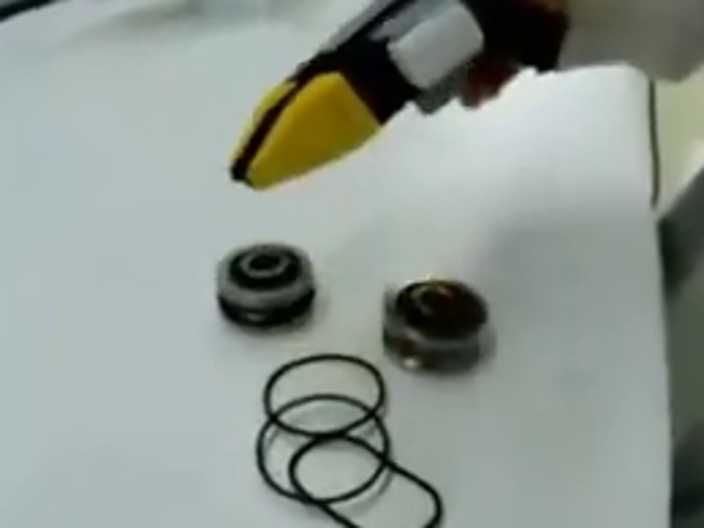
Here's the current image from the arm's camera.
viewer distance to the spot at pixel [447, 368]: 22 centimeters.
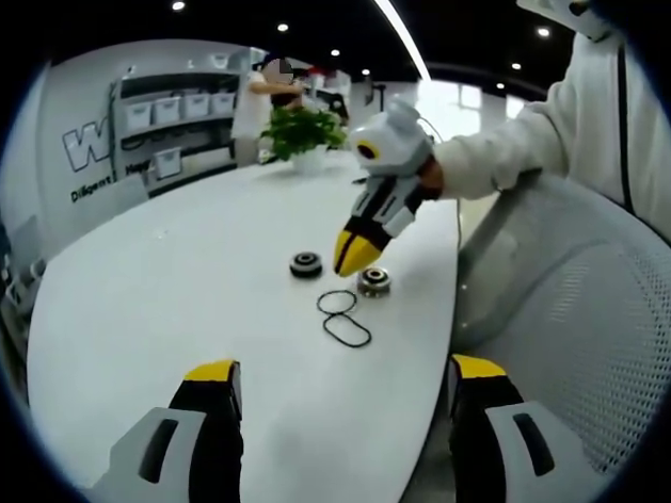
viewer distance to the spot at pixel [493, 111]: 323 centimeters.
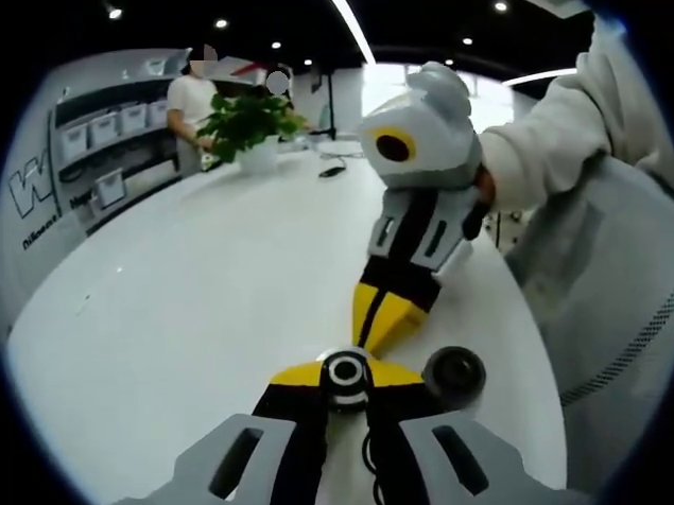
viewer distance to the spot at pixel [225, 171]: 90 centimeters.
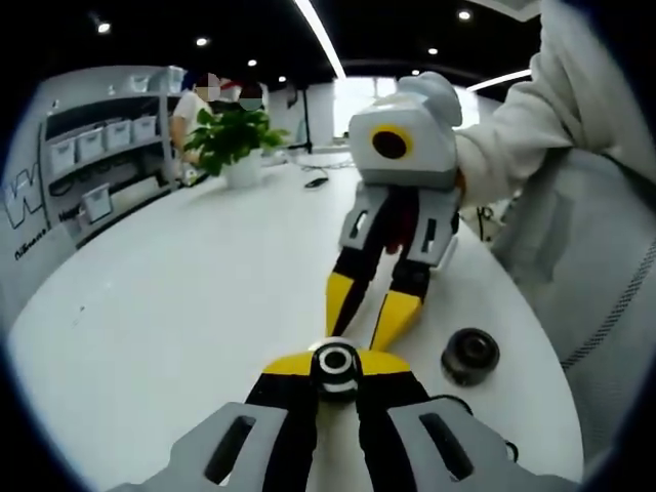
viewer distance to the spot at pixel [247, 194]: 59 centimeters.
